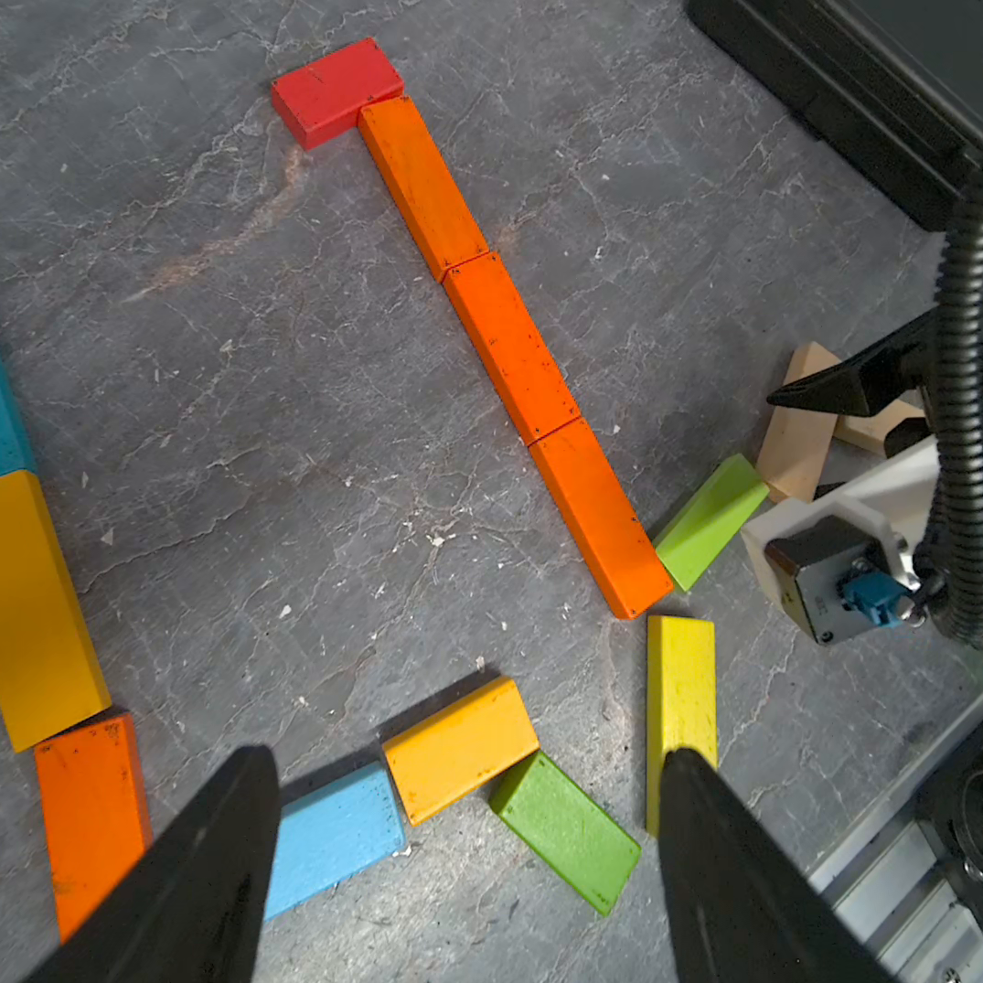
<question>Depth of the red block seen at (336, 85) from the viewer? I need it in cm.</question>
<answer>Around 30.5 cm</answer>
<question>Need the red block seen at (336, 85)'s length. I need it in cm.</question>
<answer>Around 6.3 cm</answer>
